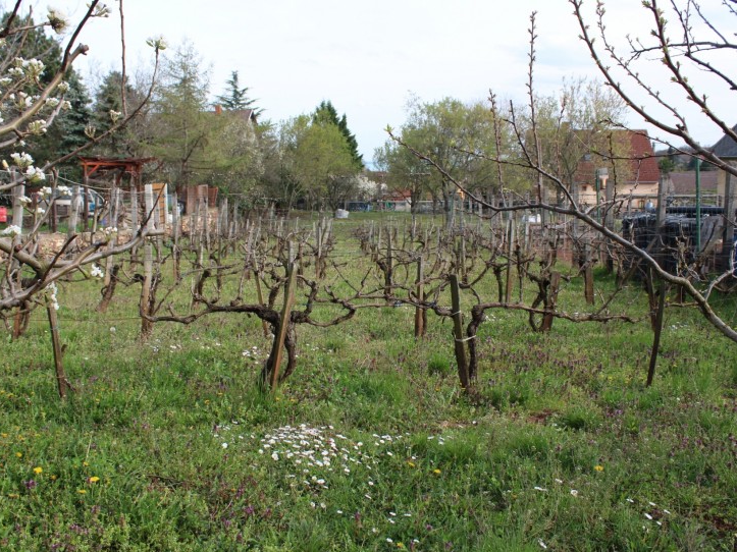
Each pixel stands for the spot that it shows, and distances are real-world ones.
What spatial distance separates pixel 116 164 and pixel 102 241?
19126 millimetres

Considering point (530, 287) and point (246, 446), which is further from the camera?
point (530, 287)

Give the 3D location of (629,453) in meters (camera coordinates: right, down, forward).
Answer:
(1.69, 1.15, 4.25)

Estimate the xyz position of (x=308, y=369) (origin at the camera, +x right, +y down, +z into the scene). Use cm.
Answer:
(-55, 84, 588)

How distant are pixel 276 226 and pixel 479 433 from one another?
19.4 meters

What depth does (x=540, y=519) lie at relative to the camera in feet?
11.3

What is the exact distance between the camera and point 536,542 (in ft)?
10.7

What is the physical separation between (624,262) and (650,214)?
141cm

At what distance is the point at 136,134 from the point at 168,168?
2728mm

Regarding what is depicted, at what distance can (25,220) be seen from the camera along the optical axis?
23855 millimetres

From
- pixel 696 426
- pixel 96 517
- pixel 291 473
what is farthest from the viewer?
pixel 696 426

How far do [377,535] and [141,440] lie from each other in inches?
68.4

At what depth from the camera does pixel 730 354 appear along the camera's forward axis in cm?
680

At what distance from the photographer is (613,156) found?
270cm

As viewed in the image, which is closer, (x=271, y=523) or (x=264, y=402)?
(x=271, y=523)

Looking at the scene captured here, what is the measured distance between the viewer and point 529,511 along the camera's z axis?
3.41 metres

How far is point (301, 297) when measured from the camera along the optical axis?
10.5 meters

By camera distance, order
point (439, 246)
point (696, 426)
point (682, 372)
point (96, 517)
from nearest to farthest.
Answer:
point (96, 517), point (696, 426), point (682, 372), point (439, 246)

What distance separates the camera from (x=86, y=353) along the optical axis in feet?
20.9

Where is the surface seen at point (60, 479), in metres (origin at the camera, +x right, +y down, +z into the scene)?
(-1.67, 1.10, 3.48)

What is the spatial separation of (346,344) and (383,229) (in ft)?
64.1

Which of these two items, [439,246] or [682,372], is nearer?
[682,372]

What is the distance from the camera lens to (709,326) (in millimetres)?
8510
